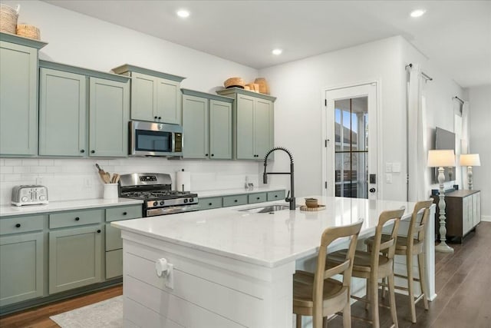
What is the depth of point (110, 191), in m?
4.000
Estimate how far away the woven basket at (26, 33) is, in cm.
334.4
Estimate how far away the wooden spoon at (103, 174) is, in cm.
407.0
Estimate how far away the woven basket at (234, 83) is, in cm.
554.7
